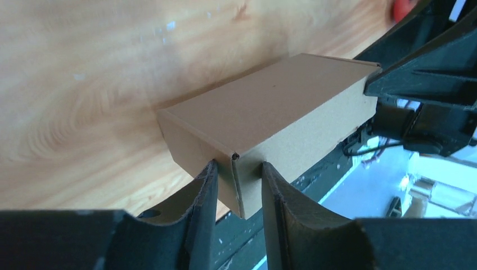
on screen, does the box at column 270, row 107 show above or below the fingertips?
The box at column 270, row 107 appears above the fingertips in the shot.

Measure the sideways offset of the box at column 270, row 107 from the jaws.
2.1 cm to the right to line up with the box at column 270, row 107.

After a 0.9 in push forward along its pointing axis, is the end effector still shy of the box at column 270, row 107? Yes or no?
yes

